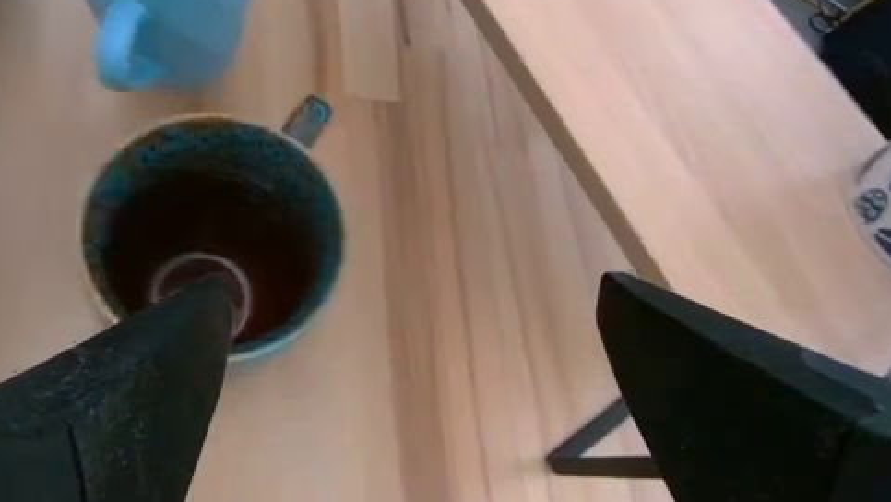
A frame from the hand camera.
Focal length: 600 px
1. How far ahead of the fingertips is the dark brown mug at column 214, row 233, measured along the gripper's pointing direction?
roughly 181 millimetres
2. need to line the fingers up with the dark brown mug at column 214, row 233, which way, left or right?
left
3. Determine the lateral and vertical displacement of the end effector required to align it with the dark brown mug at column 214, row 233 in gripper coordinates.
87 millimetres to the left; 71 millimetres down
